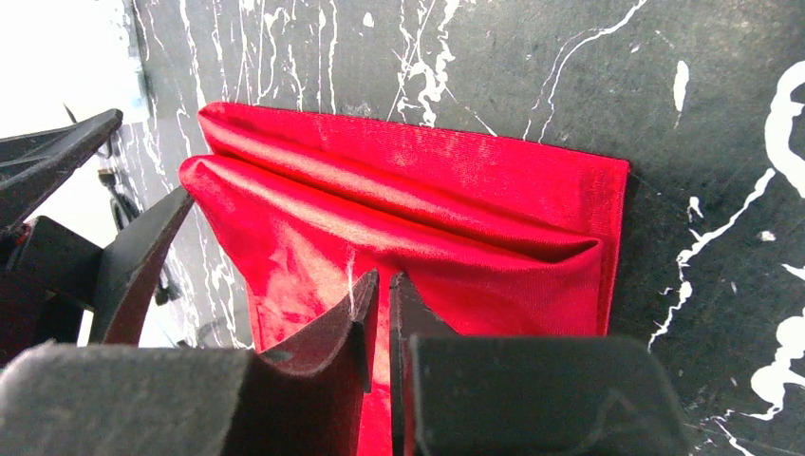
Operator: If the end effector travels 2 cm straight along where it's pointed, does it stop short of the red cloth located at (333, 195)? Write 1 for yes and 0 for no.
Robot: 1
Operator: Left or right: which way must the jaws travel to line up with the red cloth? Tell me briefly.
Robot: Hmm, left.
